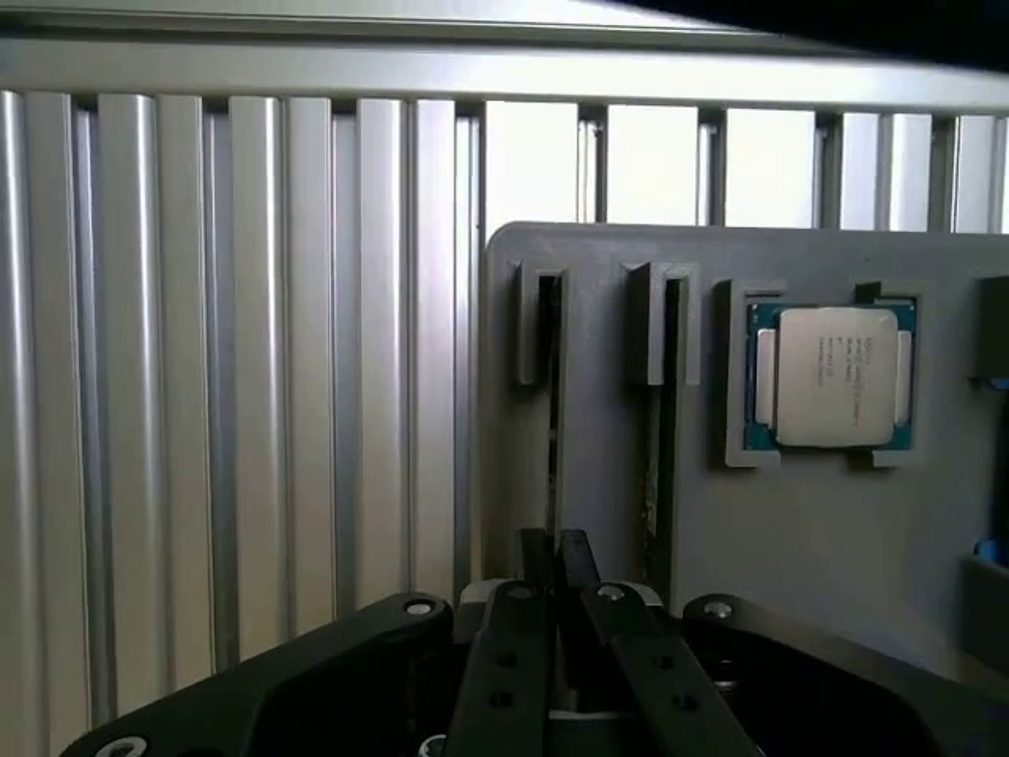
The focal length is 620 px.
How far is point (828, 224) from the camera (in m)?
0.208
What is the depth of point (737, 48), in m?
0.203
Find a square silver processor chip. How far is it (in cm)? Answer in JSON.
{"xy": [831, 376], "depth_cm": 18.6}
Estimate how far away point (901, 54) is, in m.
0.205
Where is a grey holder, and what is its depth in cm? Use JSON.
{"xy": [601, 503], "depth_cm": 20.0}
